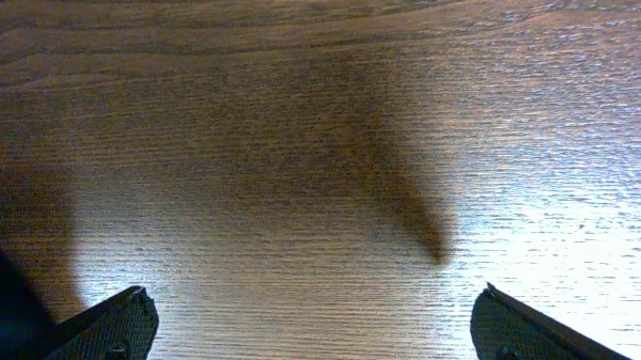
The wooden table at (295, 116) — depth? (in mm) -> From the viewpoint of this photo, the wooden table at (295, 116) is 105 millimetres away.
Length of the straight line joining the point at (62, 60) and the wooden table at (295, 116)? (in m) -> The estimated distance from the wooden table at (295, 116) to the point at (62, 60) is 0.077 metres.
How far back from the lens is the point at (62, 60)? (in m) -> The camera is separated from the point at (62, 60) by 0.108 metres.
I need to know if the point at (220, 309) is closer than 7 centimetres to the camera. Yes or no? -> no
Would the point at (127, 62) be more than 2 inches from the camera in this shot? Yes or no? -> yes
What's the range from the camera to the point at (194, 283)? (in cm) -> The point at (194, 283) lies at roughly 12.6 centimetres from the camera.
